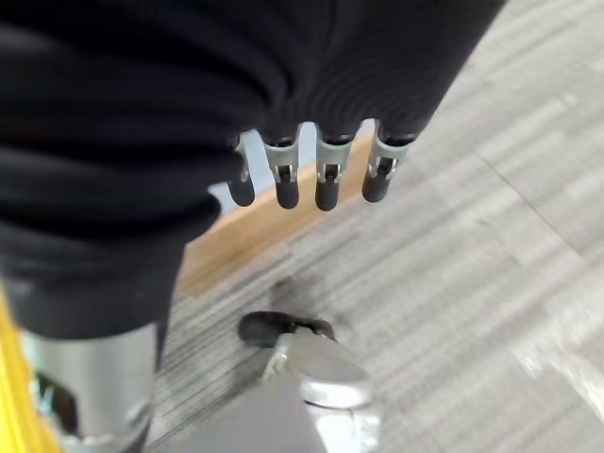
From the camera, how far is pixel (x=433, y=167) in centimetres? Leave out the unit. 63.8
Could you estimate how far pixel (x=520, y=327) is from the camera in centimetres? Leave out the unit. 53.9
Pixel (x=256, y=239) and pixel (x=503, y=206): which of them is farther from the lens? pixel (x=503, y=206)
